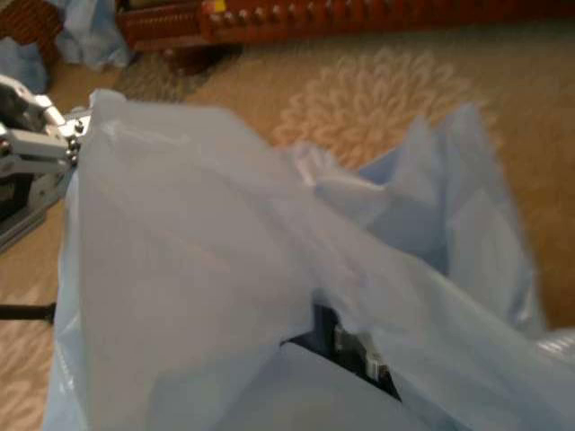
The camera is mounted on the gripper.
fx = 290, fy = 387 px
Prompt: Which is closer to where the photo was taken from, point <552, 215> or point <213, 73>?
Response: point <552, 215>

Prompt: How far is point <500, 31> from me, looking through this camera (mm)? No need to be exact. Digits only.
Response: 625

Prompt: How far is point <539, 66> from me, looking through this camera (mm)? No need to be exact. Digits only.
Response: 562

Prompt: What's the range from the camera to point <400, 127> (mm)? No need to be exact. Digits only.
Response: 578

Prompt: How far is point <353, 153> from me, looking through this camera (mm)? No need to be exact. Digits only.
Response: 576

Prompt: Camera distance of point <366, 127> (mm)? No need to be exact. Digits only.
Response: 597

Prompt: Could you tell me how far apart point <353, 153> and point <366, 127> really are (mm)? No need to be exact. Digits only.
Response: 59

